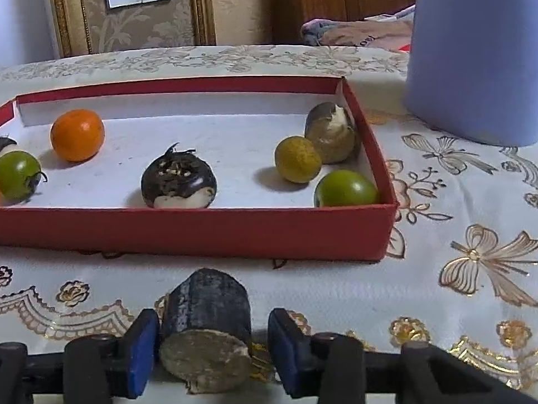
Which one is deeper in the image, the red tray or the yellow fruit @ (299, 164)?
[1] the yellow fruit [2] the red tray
2

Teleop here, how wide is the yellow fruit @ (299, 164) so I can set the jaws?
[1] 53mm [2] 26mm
2

